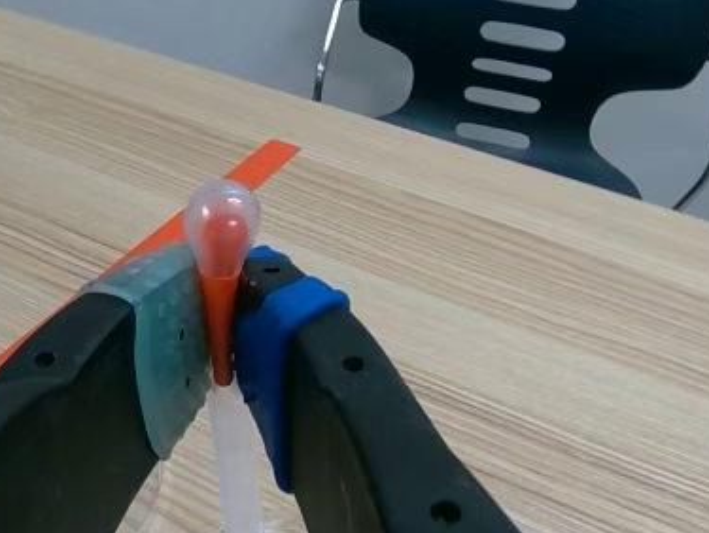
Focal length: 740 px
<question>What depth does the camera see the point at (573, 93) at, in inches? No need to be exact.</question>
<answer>around 39 in</answer>
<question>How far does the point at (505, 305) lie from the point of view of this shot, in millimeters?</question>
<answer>around 336 mm</answer>
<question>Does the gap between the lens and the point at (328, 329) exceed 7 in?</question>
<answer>nope</answer>
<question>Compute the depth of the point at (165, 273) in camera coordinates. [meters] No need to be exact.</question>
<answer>around 0.11 m</answer>
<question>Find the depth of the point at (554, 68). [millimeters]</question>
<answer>around 982 mm</answer>
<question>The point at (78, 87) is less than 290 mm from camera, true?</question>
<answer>nope</answer>
